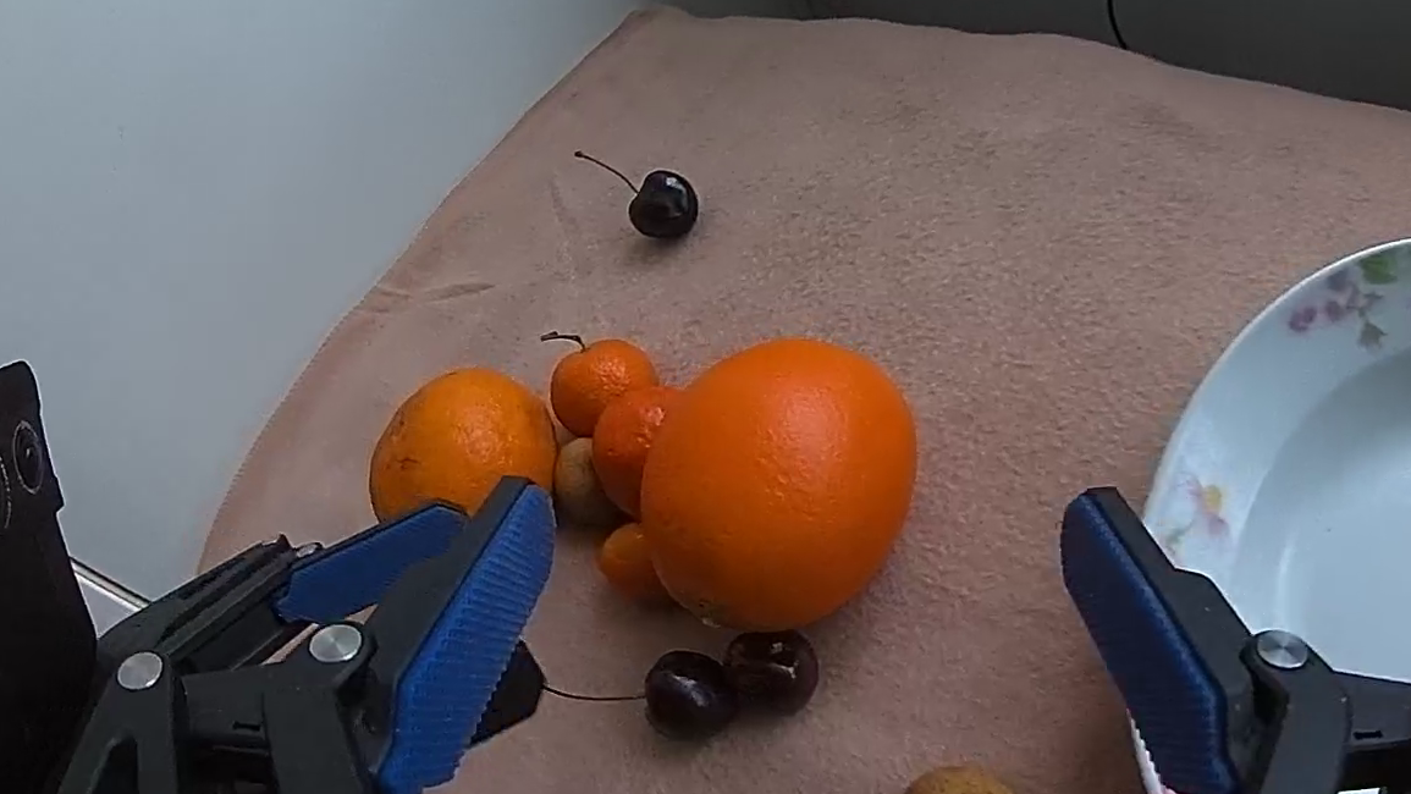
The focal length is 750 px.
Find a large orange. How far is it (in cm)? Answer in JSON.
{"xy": [783, 459], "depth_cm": 15.8}
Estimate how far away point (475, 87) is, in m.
0.39
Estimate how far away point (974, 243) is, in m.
0.24
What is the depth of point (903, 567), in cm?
18.9
